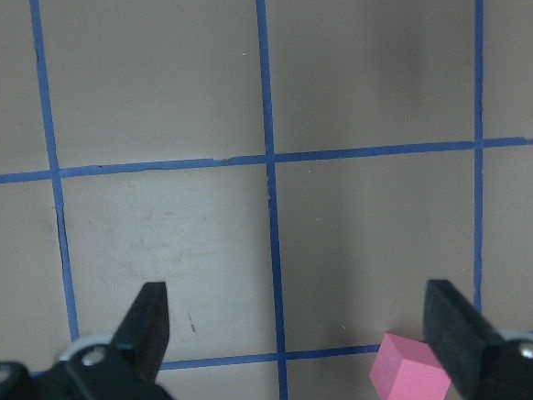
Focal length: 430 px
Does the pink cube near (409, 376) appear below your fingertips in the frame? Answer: Yes.
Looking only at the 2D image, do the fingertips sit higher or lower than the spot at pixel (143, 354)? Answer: Higher.
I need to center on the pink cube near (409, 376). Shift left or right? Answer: Right.
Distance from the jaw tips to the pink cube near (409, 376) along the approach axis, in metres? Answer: 0.257 metres.
